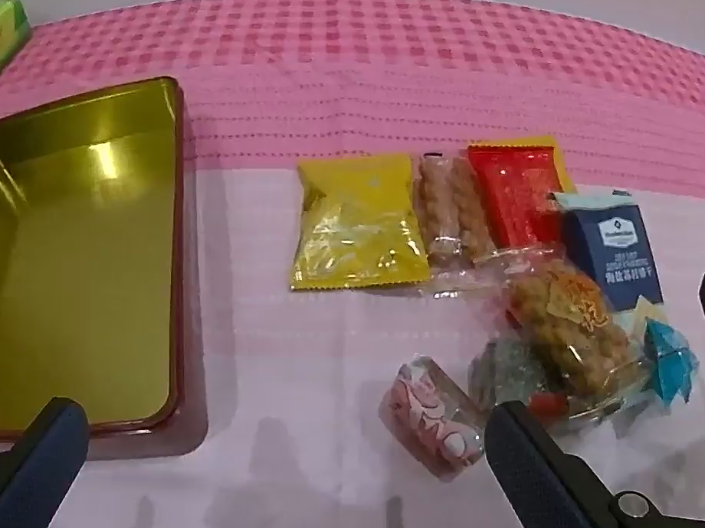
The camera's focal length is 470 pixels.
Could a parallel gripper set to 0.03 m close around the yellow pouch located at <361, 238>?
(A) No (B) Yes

(A)

